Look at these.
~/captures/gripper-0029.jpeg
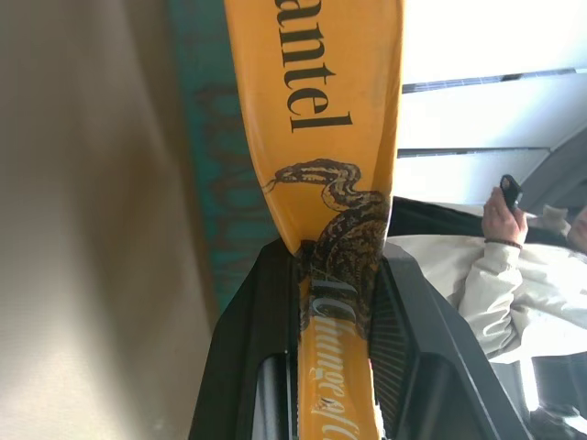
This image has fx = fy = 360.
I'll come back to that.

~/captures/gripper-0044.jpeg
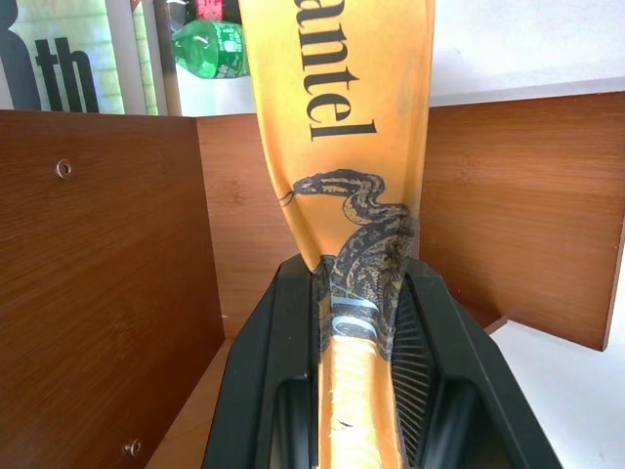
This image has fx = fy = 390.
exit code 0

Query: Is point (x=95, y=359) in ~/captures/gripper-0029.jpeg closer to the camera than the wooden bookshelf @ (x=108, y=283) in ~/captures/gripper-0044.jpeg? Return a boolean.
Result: true
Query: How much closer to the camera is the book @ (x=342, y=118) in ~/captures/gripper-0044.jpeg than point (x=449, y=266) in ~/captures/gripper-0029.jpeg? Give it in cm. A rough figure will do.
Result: 77 cm
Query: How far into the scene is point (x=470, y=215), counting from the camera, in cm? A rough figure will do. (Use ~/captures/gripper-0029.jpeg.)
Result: ~92 cm
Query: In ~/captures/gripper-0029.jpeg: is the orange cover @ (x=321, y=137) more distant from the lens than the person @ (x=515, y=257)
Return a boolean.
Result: false
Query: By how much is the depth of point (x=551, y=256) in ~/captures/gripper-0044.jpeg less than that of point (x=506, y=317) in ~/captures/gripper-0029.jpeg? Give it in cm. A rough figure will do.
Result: 54 cm
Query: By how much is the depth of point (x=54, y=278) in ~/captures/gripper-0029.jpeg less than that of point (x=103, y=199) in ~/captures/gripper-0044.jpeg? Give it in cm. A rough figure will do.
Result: 10 cm
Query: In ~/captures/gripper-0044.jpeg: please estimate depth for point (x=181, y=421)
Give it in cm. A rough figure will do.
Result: ~23 cm
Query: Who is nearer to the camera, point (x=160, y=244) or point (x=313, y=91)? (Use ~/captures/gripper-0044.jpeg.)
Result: point (x=313, y=91)
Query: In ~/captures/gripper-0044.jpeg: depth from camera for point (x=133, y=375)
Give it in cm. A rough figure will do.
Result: ~20 cm
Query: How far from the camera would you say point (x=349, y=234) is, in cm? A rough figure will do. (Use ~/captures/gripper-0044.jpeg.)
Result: ~7 cm
